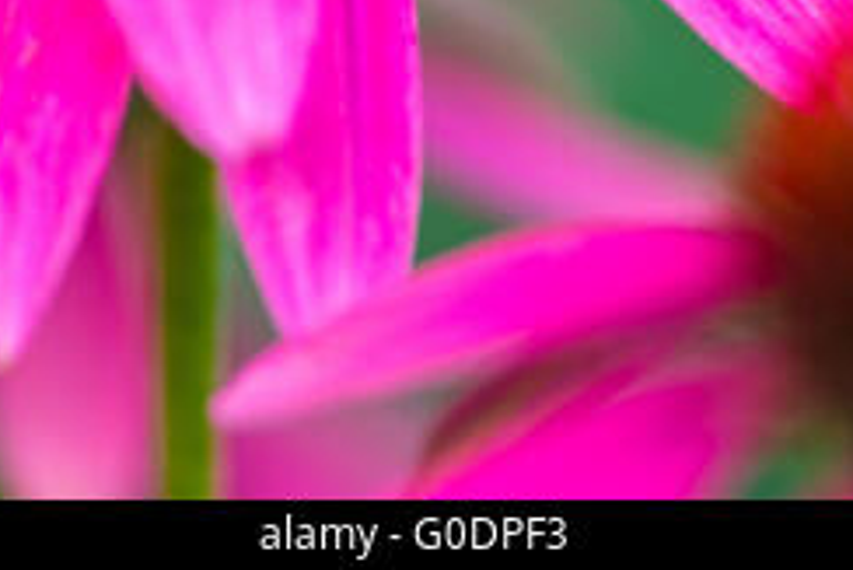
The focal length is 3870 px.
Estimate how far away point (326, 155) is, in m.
0.20
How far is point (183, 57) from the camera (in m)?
0.19
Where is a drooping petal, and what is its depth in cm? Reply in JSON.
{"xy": [26, 85], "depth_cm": 19.5}
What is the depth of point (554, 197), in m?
0.31
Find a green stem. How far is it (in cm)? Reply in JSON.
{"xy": [187, 316], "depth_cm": 21.4}
